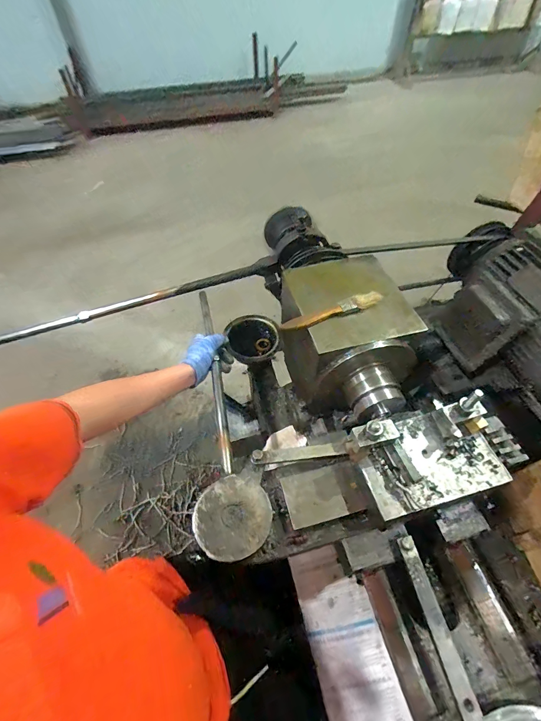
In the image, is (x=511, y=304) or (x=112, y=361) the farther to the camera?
(x=112, y=361)

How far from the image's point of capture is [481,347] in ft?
1.80

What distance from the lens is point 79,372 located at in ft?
2.33

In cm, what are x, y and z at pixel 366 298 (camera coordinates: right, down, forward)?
(13.2, -8.4, 44.9)

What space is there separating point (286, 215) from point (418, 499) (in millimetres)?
552

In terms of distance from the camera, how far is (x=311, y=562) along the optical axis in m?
0.52

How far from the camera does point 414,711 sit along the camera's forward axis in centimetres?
35.4

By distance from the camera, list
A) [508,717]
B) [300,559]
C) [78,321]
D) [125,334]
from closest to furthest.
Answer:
[508,717]
[300,559]
[78,321]
[125,334]

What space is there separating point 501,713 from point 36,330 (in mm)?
835

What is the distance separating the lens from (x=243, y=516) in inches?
16.58

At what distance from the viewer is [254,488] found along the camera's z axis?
441mm

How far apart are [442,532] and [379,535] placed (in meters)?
0.08

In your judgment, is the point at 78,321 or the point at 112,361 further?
the point at 112,361

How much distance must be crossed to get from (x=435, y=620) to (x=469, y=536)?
11.4 cm

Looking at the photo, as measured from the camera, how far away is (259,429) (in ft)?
2.42

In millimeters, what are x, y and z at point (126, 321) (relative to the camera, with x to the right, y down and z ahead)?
(-286, -78, 656)

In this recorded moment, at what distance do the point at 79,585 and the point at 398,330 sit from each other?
1.426ft

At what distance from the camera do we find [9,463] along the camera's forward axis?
27.5 centimetres

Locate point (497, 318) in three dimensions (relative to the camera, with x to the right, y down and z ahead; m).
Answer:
(0.358, -0.066, 0.519)

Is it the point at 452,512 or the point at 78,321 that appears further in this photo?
the point at 78,321

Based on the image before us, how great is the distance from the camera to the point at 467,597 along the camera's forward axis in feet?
1.35

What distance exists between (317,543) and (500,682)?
0.782ft

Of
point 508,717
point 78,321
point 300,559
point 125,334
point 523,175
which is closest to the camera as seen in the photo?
point 508,717
